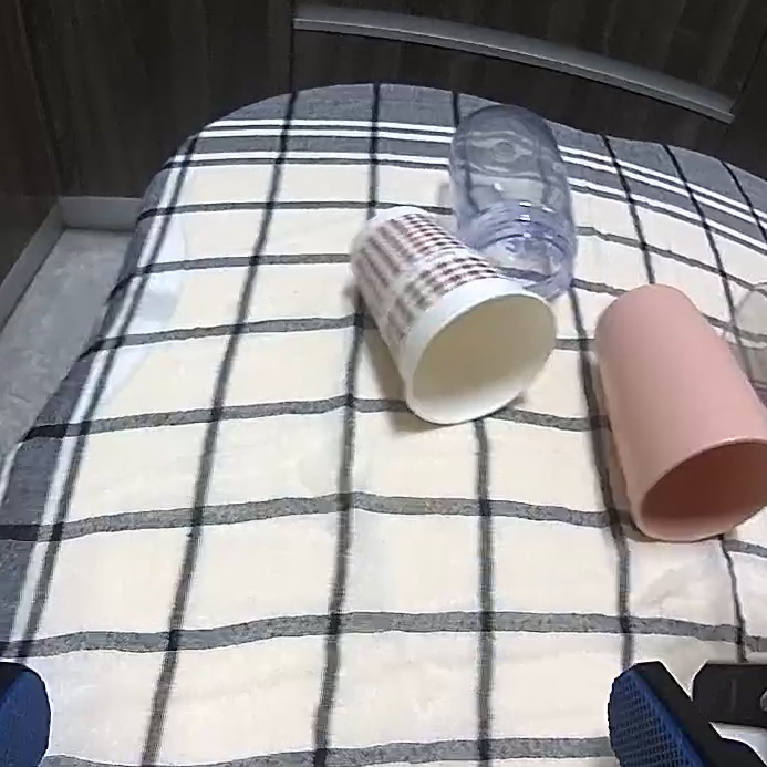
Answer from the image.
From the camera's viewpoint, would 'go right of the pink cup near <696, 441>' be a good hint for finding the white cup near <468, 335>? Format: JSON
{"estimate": "no"}
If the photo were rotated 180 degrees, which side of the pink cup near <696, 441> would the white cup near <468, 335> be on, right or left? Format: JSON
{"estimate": "right"}
